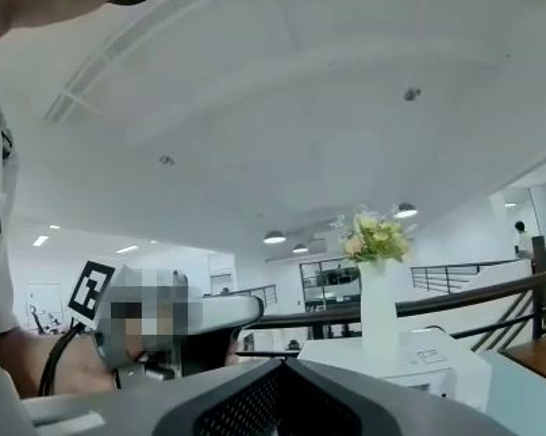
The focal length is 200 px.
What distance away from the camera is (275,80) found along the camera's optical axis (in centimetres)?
235.9

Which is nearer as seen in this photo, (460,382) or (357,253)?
(460,382)

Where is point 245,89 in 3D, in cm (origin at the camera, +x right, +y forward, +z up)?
(-34.9, 242.5, 159.2)

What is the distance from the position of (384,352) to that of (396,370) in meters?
0.094

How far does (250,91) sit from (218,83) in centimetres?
40.0

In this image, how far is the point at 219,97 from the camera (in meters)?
2.448

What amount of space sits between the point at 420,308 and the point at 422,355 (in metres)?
0.630

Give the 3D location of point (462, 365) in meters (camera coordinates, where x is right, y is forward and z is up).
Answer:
(0.366, 0.229, -0.262)

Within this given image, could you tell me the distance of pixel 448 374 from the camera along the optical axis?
24.0cm

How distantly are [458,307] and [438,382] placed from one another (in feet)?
2.628

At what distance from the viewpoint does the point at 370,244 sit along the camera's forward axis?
0.440 meters

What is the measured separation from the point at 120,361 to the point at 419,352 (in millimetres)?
547

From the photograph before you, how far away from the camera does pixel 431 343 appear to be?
0.360m

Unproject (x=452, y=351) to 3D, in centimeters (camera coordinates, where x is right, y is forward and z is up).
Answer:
(39.8, 29.0, -27.5)

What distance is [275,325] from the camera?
3.394 feet

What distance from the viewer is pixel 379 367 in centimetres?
31.9

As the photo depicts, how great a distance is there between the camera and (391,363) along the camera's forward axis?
322 millimetres

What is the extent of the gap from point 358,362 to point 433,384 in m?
0.171

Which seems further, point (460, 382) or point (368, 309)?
point (368, 309)

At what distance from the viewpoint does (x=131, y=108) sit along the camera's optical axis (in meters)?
2.164

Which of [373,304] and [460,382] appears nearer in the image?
[460,382]
